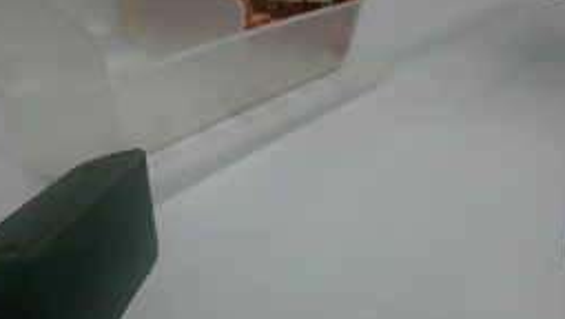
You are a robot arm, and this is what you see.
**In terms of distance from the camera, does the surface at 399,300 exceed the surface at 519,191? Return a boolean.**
False

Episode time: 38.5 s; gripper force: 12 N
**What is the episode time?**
38.5 s

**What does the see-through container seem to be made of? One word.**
Plastic

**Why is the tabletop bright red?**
The tabletop isn't red; it's a pale grey-white.

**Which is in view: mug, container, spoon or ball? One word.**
Container

